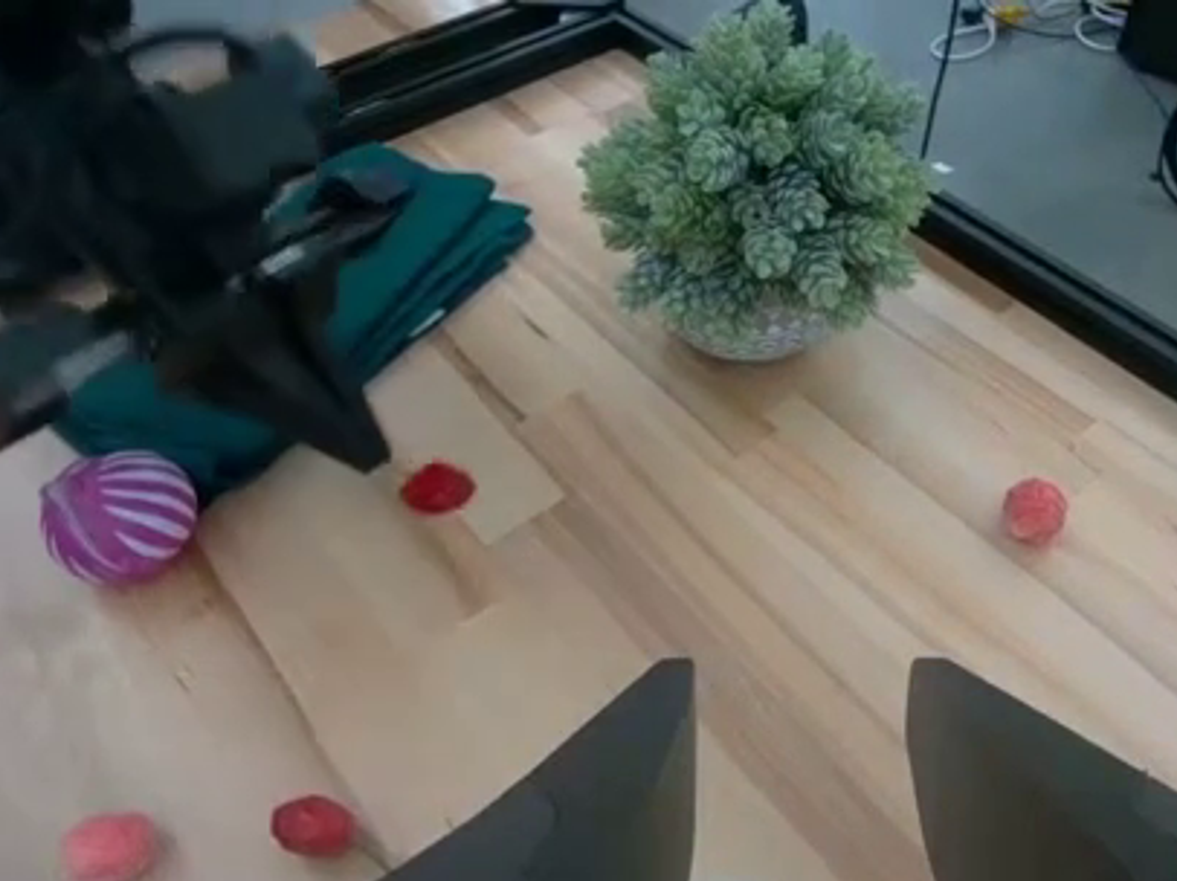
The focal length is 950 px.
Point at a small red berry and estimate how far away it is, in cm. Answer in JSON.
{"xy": [311, 821], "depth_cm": 30.8}
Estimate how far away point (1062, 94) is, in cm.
221.7
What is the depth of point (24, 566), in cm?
39.6
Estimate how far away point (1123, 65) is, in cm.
229.9
